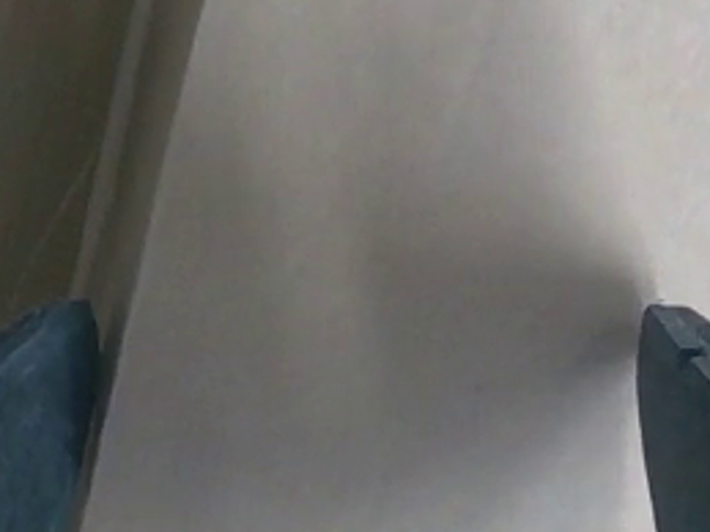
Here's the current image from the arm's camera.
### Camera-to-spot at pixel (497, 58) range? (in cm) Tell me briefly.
The spot at pixel (497, 58) sits about 13.3 cm away.

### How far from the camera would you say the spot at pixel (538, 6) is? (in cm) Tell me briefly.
13.1 cm.

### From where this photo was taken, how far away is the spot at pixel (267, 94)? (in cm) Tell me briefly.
The camera is 12.9 cm from the spot at pixel (267, 94).

